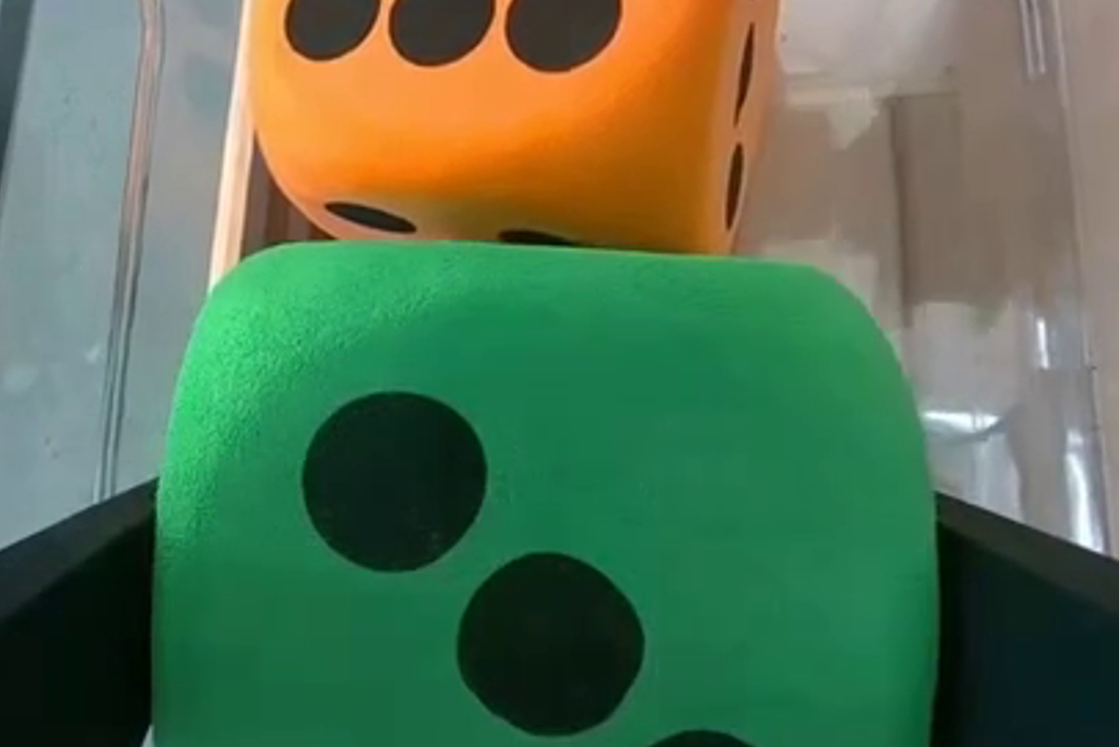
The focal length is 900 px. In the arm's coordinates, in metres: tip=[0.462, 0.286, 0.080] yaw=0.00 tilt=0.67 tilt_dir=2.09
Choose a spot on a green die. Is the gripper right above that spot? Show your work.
Green die: at (544, 514)
Going straight down, the gripper lands at: (528, 503)
Gap right in the image ≈ 0.009 m
Gap up in the image ≈ -0.002 m
Image right, in the arm's axes = (cos(yaw), sin(yaw)) = (cos(0.00), sin(0.00)) = (1.000, 0.000)
Image up, in the arm's axes = (-sin(yaw), cos(yaw)) = (0.000, 1.000)
Move = gap right × image right + gap up × image up = 0.009 × (1.000, 0.000) + (-0.002) × (0.000, 1.000) = (0.009, -0.002) m
Target = tip + move = (0.462, 0.286) + (0.009, -0.002) = (0.471, 0.284) m
Distance to move = √(0.009² + (-0.002)²) = 0.009 m
Lined up (within 0.02 m)? 0.009 < 0.02, so yes
